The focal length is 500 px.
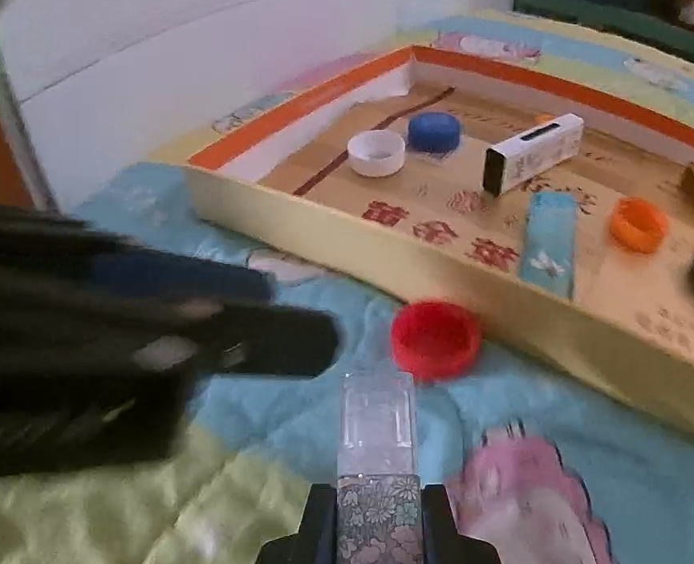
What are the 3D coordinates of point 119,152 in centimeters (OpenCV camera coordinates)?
(-15.0, -9.1, 29.8)

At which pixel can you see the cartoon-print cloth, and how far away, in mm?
(592, 464), 135 mm

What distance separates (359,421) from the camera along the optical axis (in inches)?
4.77

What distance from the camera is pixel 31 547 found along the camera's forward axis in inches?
4.87

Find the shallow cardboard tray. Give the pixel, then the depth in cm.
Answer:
(472,271), 16.0 cm

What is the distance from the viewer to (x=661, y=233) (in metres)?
0.200

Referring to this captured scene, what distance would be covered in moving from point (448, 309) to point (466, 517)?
72 mm

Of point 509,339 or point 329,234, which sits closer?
point 509,339

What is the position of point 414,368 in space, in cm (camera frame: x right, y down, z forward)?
(2.3, 2.9, 16.3)

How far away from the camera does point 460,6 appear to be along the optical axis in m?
0.662

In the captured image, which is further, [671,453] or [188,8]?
[188,8]

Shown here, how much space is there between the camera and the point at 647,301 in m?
0.186

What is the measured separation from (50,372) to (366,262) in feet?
0.467

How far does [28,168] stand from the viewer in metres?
0.245

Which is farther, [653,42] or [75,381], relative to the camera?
[653,42]

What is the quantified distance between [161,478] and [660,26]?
1.041 metres

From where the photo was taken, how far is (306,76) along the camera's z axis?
408 millimetres

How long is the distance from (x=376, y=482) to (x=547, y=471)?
2.48 inches

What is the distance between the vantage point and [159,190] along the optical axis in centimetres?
27.1
